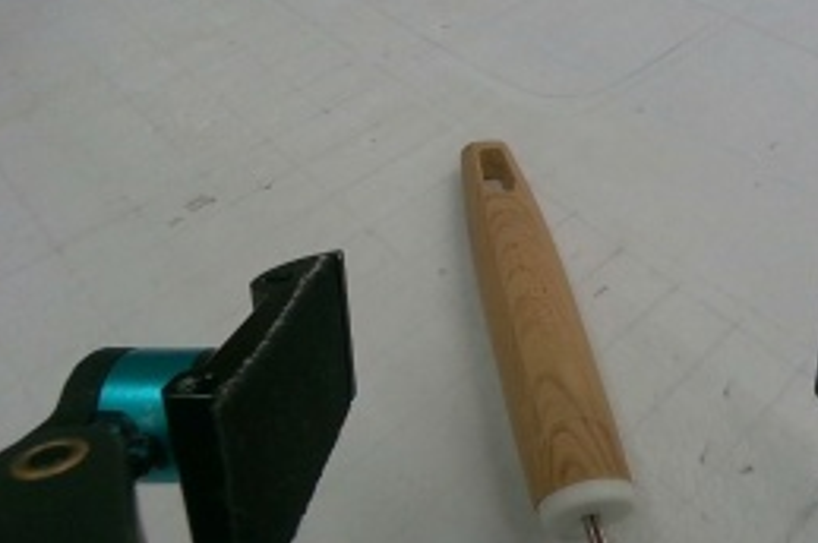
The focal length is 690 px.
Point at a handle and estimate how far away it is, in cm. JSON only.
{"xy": [576, 475], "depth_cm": 13.4}
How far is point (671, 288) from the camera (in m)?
0.19
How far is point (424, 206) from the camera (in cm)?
21.3
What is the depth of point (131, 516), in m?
0.05
